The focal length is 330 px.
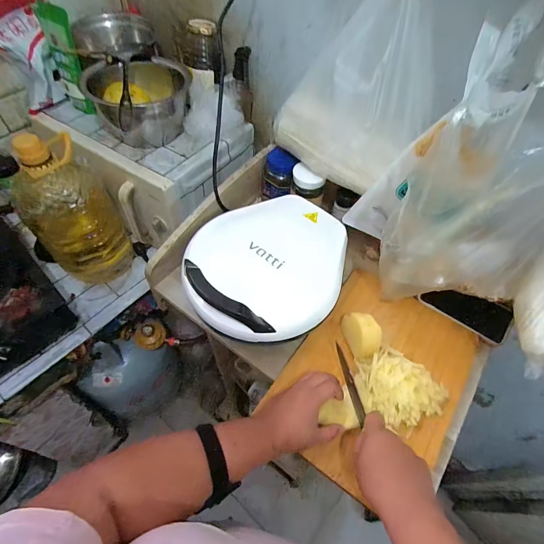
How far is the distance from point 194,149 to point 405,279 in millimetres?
513

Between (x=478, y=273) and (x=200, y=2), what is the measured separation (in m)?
0.789

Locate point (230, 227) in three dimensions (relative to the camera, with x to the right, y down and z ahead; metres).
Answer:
(-0.073, -0.077, 0.591)

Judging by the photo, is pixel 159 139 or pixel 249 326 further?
pixel 159 139

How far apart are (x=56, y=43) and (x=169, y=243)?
0.494 m

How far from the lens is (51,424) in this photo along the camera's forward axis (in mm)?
849

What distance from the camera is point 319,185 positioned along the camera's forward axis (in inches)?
25.41

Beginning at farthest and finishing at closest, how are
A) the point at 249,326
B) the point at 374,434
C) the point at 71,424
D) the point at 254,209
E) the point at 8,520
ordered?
the point at 71,424 > the point at 254,209 > the point at 249,326 > the point at 374,434 > the point at 8,520

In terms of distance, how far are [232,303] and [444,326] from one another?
1.276 ft

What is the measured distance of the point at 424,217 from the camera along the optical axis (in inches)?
18.56

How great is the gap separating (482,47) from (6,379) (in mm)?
965

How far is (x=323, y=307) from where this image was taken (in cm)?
54.3

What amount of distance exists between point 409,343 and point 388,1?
502mm

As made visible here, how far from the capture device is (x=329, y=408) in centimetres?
47.6

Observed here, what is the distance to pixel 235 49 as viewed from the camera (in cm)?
72.2

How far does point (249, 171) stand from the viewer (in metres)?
0.681

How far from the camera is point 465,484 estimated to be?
1.079 metres

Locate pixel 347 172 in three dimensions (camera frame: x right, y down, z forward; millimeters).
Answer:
(134, -175, 594)

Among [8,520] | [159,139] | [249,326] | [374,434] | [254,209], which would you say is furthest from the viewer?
[159,139]

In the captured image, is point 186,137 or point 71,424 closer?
point 186,137

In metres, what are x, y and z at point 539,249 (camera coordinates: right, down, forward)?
(0.384, -0.031, 0.477)

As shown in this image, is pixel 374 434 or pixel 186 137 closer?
pixel 374 434

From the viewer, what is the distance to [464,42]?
46.1 cm
